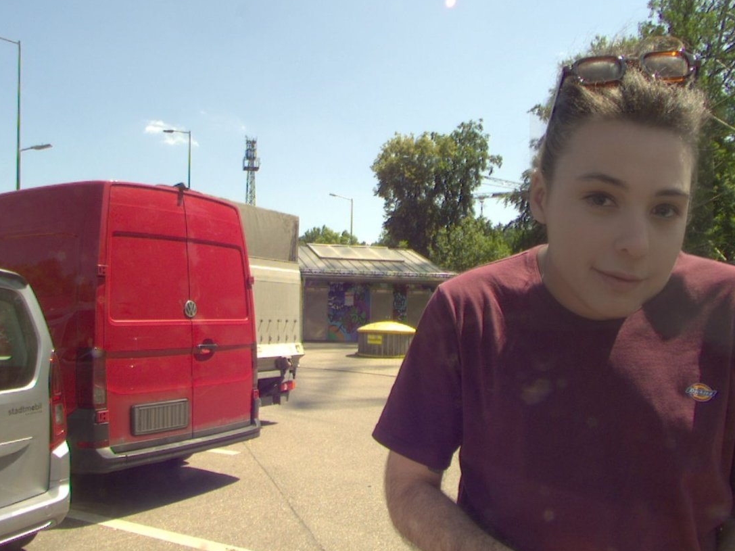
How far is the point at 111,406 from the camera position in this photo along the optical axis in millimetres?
4655

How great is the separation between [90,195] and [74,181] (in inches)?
6.8

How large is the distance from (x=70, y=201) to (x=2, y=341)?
1.81 meters

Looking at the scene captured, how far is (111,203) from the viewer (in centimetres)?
483

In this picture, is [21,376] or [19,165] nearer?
[21,376]

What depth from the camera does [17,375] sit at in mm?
3530

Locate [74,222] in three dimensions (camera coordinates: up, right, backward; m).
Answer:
(0.39, -2.38, -4.87)

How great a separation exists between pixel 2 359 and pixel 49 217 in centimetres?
195

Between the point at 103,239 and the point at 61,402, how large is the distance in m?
1.38

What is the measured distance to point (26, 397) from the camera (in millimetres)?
3499

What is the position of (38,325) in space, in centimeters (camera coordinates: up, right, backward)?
(-28, -203, -367)

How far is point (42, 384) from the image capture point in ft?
12.0

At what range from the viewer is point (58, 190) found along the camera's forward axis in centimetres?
505

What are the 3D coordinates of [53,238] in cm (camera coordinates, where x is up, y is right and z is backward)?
(29, -262, -500)

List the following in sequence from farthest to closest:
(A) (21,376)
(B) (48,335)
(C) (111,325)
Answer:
(C) (111,325) > (B) (48,335) > (A) (21,376)

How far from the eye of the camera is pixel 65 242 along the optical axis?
16.1ft

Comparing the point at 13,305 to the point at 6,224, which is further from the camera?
the point at 6,224

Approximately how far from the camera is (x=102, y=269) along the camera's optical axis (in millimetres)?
4659

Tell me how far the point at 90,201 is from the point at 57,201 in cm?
40

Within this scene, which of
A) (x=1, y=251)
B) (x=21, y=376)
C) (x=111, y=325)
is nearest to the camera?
(x=21, y=376)

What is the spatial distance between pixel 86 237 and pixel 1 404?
1771 millimetres

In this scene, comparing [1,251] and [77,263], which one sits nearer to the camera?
[77,263]

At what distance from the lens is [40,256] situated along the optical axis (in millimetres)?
5019
